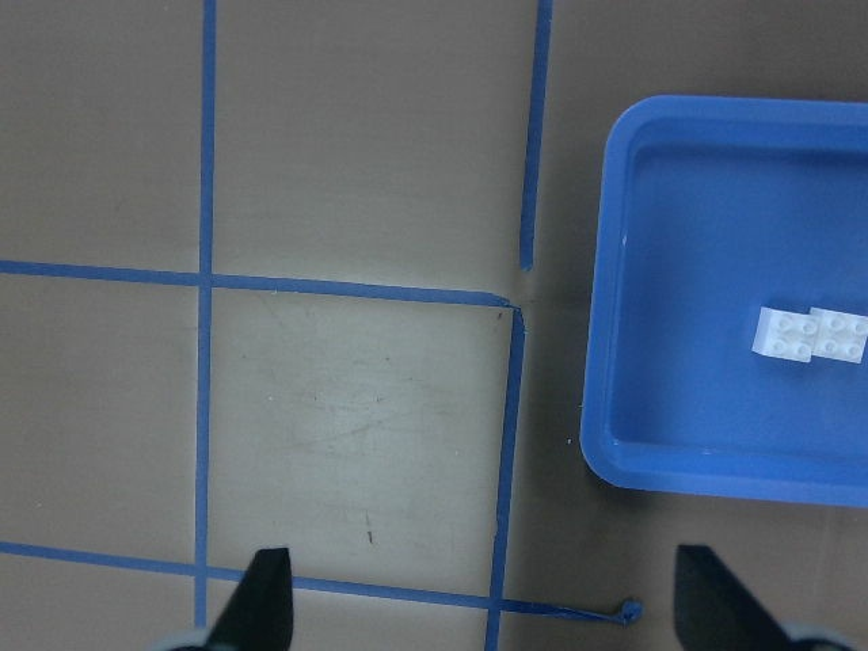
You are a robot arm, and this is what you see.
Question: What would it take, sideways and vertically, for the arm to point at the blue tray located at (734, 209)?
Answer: Slide 19.3 cm right and 10.8 cm up.

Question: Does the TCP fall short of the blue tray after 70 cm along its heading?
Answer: No.

